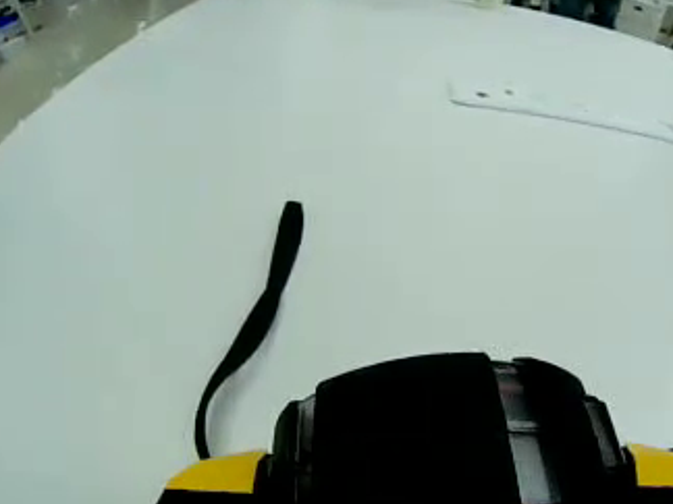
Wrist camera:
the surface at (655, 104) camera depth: 0.454 m
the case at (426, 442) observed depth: 0.073 m
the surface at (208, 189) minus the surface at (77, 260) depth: 0.044 m
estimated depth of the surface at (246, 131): 0.348 m
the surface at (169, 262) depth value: 0.241 m
